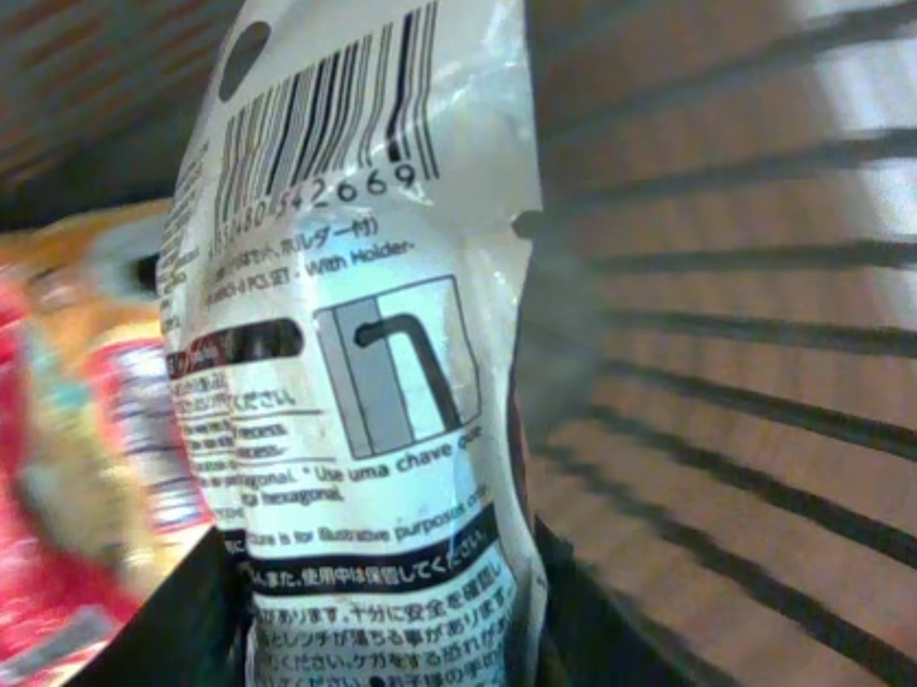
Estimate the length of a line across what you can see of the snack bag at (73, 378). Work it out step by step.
Real size ~ 13.7 cm
Opposite edges: (44, 229), (109, 564)
Size in the image = sqrt((109 - 44)**2 + (564 - 229)**2) = 341 px
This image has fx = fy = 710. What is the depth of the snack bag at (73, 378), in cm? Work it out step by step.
Depth = focal length * real size / size in the image = 710 * 13.7 / 341 = 28.5 cm
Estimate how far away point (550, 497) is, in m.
0.322
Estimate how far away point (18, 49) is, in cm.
18.4
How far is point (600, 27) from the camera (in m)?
0.266
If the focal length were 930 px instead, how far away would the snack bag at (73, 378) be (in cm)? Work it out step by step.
Depth = focal length * real size / size in the image = 930 * 13.7 / 341 = 37.4 cm
